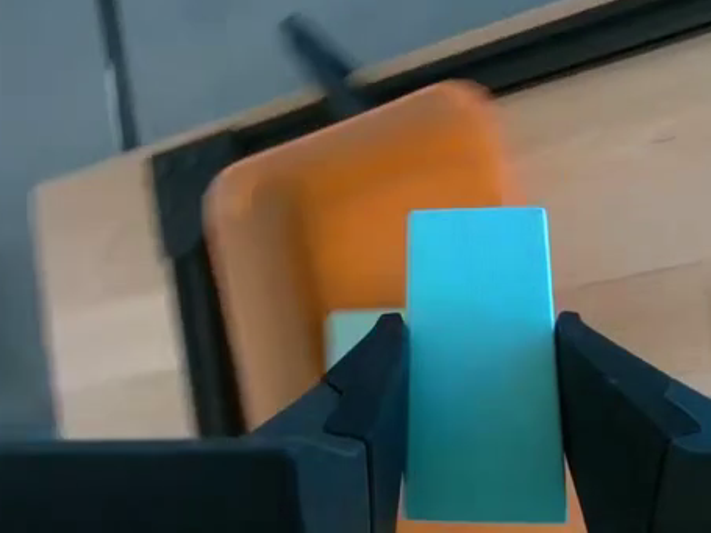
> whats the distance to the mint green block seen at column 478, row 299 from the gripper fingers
~1.6 cm
